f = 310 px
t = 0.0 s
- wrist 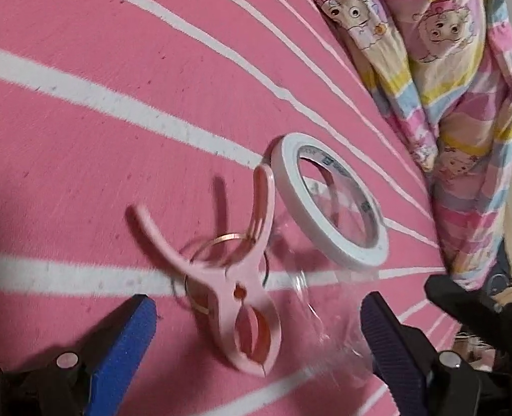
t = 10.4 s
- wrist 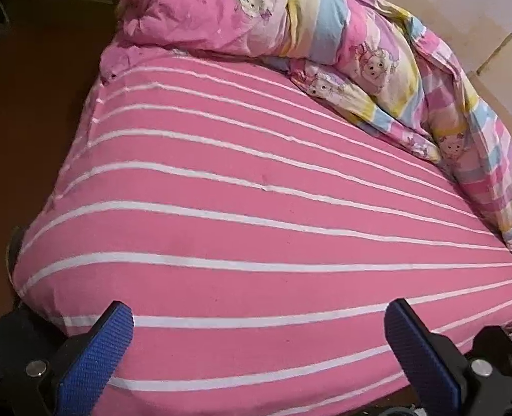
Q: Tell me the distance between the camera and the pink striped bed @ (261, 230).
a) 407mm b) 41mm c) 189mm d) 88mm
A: a)
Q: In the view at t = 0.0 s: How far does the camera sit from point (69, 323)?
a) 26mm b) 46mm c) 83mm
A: c)
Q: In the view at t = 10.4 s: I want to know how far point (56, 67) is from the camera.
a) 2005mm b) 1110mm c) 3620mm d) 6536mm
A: b)
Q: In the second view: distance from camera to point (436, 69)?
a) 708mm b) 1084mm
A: a)
